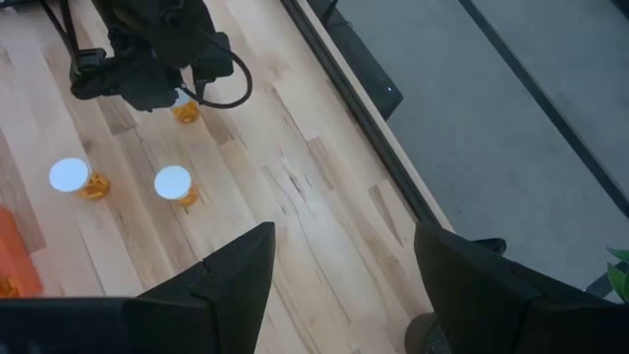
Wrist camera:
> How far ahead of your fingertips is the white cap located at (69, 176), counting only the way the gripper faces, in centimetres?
27.6
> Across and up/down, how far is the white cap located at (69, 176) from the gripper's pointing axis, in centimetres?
left: 31.9 and down: 8.1
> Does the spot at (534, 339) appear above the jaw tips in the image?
no
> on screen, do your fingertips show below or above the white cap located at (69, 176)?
below
